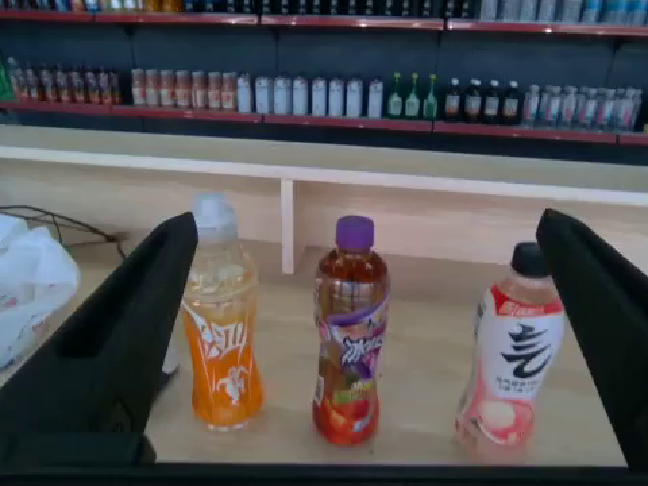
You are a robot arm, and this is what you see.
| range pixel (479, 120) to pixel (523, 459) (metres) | 1.95 |
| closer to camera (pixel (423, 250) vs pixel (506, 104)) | pixel (423, 250) |
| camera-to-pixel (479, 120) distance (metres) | 2.08 |
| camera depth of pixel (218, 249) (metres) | 0.36 |
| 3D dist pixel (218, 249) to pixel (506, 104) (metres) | 2.01 |
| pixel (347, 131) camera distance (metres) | 2.25 |
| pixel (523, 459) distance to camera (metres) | 0.39 |
